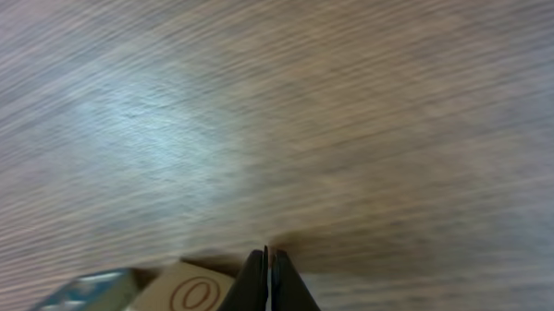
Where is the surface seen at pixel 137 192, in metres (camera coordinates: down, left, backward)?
(0.013, 0.051, -0.108)

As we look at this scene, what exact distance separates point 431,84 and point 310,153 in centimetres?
3.8

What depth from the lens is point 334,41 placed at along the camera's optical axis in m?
0.084

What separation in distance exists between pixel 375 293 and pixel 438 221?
30 mm

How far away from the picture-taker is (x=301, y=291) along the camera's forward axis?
66 millimetres

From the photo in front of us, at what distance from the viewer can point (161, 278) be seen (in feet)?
0.321

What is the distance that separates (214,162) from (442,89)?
0.070 m

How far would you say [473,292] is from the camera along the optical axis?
8.8 cm

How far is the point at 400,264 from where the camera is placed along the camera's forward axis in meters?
0.092

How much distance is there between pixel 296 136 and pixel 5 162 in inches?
4.79

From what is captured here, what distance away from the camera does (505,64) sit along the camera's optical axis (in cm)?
7.6

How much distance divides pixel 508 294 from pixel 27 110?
0.174 m

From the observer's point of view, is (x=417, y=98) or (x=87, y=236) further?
(x=87, y=236)

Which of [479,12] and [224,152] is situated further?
[224,152]

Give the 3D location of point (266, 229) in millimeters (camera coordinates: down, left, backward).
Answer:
(24, 3, -99)

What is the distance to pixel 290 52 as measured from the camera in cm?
8.7

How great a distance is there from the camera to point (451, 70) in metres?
0.079

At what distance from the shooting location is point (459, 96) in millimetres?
80

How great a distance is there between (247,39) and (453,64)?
57 millimetres

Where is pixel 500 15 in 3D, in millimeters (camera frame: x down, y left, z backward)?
(-35, -55, -75)

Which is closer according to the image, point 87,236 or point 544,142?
point 544,142
